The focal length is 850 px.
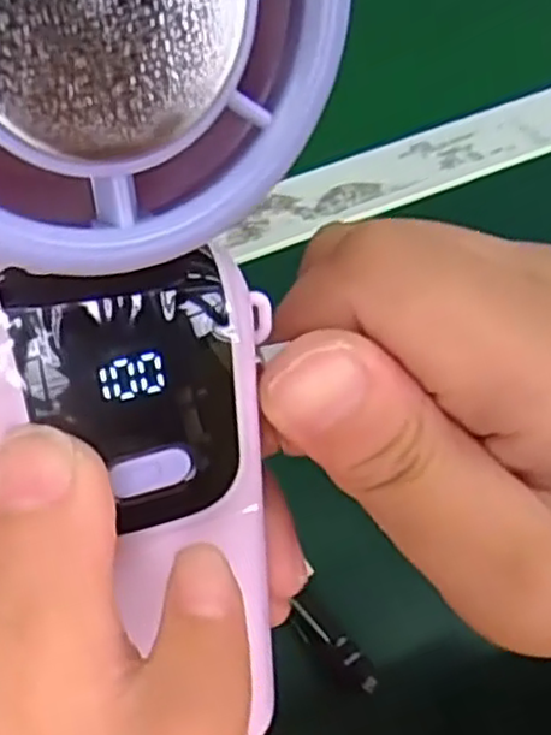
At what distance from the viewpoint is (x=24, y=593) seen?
107 mm

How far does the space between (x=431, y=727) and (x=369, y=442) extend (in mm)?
334

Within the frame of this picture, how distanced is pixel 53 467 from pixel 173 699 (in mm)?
34

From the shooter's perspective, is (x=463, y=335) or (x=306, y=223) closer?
(x=463, y=335)

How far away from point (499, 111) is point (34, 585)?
0.453 metres

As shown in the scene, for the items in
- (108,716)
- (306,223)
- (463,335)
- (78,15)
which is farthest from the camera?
(306,223)

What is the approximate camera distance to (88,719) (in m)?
0.106

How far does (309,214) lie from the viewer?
0.452 metres

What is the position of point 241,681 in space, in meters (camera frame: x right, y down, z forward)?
(-0.005, 0.043, 0.112)

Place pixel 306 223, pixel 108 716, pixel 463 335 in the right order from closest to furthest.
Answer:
pixel 108 716 → pixel 463 335 → pixel 306 223

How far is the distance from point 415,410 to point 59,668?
6.7 cm

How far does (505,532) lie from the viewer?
134 mm

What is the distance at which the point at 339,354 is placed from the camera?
13.1cm

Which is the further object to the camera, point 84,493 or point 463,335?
point 463,335

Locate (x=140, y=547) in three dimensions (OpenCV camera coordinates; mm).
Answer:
(-21, 28, 130)

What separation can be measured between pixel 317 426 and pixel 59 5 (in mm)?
71

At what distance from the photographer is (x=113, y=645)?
0.110m

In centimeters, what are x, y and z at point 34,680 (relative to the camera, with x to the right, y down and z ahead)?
(-3.1, 4.1, 10.6)

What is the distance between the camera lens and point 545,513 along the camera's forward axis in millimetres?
137

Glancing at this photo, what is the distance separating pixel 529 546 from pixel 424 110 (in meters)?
0.719

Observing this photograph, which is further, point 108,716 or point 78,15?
point 108,716

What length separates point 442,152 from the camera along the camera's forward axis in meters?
0.477

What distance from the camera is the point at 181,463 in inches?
4.99
